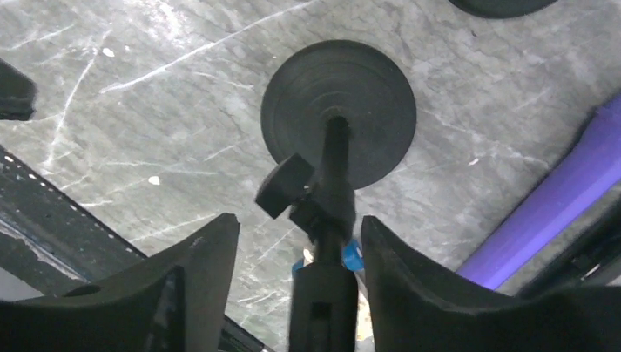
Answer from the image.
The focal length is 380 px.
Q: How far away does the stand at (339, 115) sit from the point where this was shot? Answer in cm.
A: Around 28.0 centimetres.
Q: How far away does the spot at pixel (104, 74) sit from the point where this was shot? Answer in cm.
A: Around 28.6 centimetres.
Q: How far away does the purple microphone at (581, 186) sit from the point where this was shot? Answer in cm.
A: Around 26.8 centimetres.
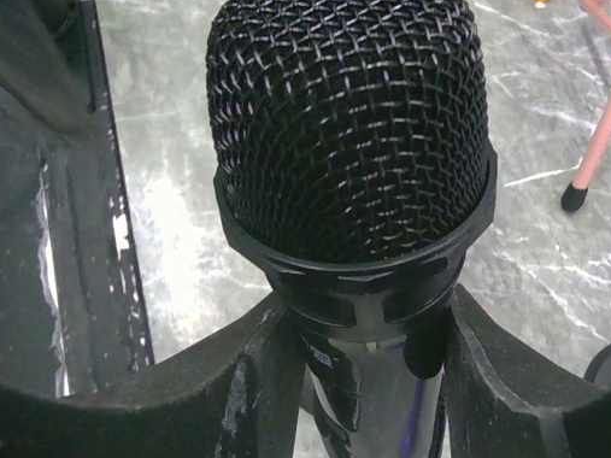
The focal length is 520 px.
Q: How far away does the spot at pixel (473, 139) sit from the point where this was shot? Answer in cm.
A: Around 7.9 centimetres.
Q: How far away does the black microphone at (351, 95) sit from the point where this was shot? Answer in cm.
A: Around 6.8 centimetres.
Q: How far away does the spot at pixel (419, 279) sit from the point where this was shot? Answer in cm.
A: Around 8.5 centimetres.
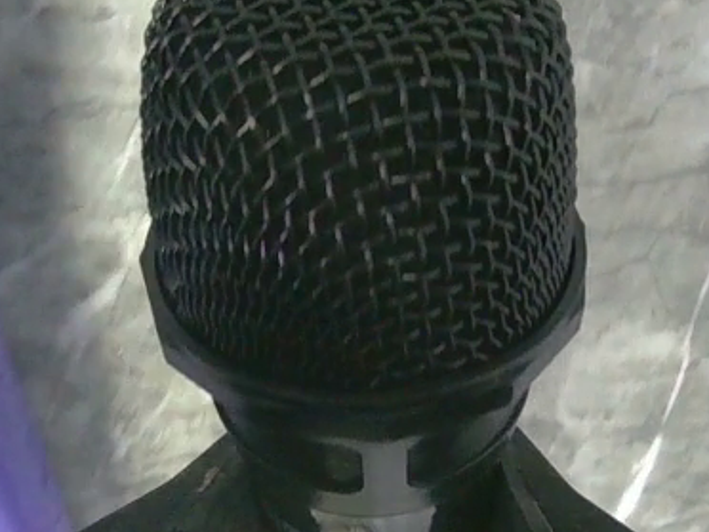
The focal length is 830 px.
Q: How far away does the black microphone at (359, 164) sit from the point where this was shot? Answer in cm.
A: Around 7.5 centimetres.
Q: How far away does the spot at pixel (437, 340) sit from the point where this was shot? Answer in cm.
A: Around 8.1 centimetres.
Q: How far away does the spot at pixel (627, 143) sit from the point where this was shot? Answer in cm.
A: Around 16.3 centimetres.
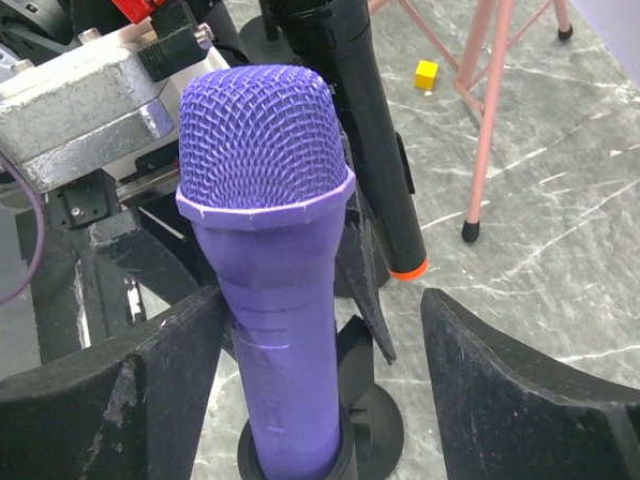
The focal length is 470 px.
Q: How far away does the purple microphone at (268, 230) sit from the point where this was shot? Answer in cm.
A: Around 11.8 centimetres.
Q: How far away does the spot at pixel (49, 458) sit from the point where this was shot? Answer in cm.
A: Around 6.2 centimetres.
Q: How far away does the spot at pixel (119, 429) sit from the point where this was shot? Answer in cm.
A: Around 8.1 centimetres.
